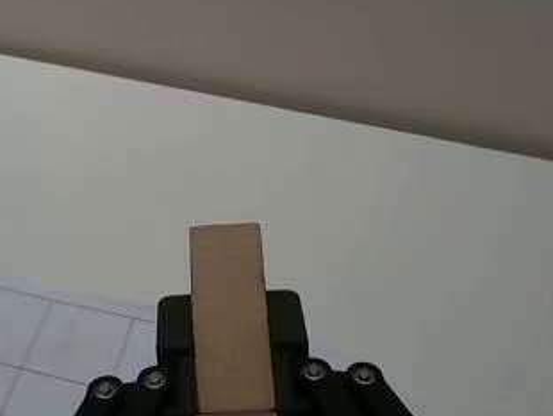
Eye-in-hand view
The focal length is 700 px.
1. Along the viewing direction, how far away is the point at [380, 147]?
39.1 centimetres
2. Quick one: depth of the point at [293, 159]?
38.2 centimetres
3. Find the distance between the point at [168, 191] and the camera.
36.7 centimetres
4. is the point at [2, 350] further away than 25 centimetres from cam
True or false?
true
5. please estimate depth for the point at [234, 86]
41.3 centimetres
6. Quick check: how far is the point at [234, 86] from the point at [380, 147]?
9.3 centimetres
